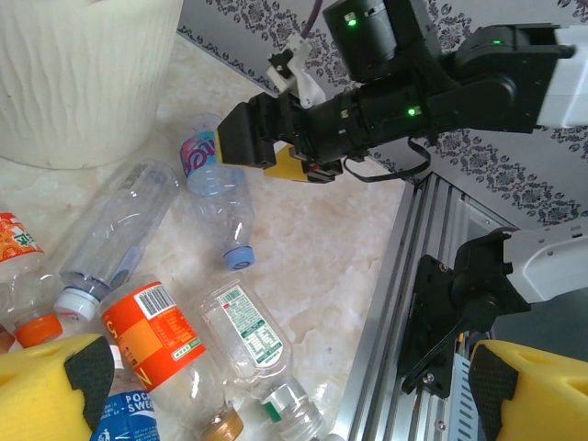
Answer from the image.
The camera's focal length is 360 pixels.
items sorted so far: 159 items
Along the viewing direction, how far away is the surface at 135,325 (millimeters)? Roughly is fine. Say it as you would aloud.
two hundred ninety-three millimetres

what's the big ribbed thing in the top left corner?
a white bin or pot

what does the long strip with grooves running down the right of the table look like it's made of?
it looks like it's made of metal, probably aluminium.

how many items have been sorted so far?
159 items

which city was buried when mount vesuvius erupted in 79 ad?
pompeii was buried, along with nearby towns like herculaneum.

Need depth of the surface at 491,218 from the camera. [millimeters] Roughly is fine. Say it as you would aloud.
six hundred eighty millimetres

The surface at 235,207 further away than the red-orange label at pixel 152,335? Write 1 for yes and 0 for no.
1

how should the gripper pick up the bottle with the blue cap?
close gently around the middle of it so the thin sides don't get crushed.

